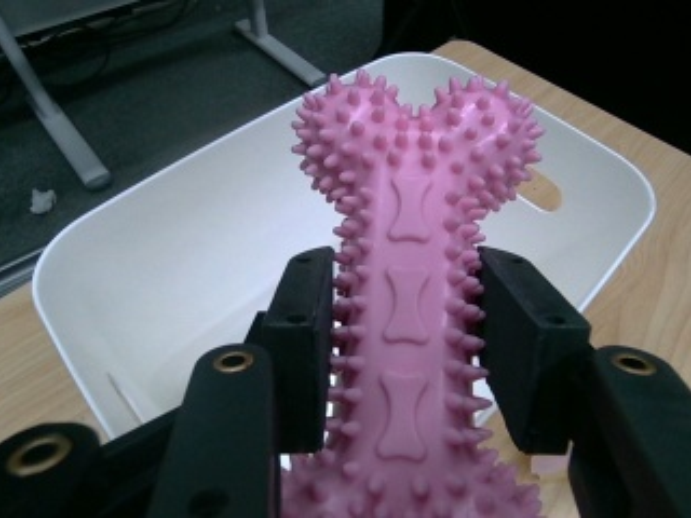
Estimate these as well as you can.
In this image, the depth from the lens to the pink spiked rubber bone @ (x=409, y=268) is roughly 8.2 cm.
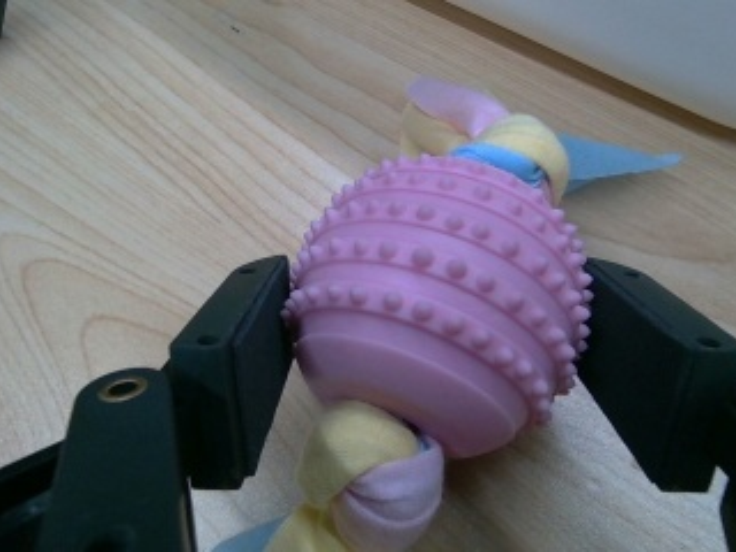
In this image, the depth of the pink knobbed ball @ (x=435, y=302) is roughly 7.1 cm.
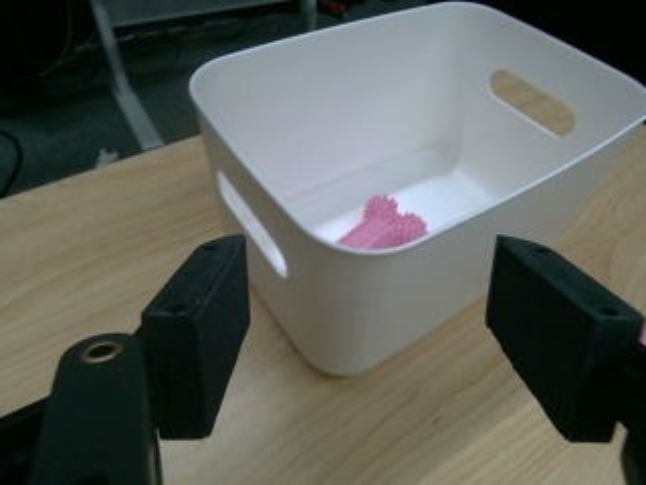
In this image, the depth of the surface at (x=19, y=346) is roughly 29.5 cm.
